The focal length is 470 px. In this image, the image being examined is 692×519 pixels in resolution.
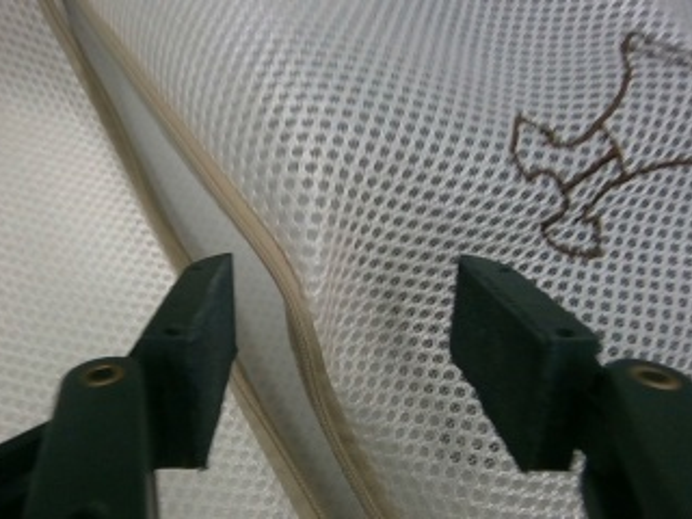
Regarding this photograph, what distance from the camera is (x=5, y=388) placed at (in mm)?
129

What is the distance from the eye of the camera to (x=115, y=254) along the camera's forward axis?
0.155 m

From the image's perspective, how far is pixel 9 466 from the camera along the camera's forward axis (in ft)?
0.187

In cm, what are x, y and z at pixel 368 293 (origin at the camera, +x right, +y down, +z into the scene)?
(0.6, 0.9, 12.7)

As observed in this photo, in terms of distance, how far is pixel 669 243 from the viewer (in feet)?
0.442

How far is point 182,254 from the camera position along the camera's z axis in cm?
16.3

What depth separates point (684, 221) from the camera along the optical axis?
0.136 meters

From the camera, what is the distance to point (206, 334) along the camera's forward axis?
0.076 meters

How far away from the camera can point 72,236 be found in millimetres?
153

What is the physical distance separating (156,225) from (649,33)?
0.168m

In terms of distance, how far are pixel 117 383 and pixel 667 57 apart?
166mm

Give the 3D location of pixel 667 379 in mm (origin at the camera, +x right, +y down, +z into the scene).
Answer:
(44, 16, 68)

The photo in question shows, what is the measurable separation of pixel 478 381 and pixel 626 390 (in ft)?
0.088

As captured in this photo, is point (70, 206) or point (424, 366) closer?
point (424, 366)

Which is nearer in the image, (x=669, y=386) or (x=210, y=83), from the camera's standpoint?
(x=669, y=386)

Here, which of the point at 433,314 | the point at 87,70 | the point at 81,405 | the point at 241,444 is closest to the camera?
the point at 81,405

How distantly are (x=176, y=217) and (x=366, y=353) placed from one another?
8.8 centimetres
